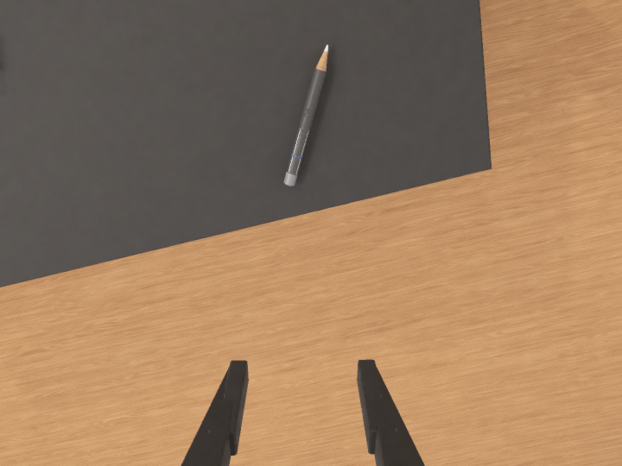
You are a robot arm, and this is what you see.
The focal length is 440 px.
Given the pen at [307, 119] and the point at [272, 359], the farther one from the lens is the point at [272, 359].
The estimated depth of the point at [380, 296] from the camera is 1196 millimetres.
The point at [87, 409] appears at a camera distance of 1337 millimetres.
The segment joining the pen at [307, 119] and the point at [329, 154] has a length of 39 millimetres.
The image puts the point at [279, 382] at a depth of 1316 millimetres.
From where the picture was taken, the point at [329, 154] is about 377 millimetres away.
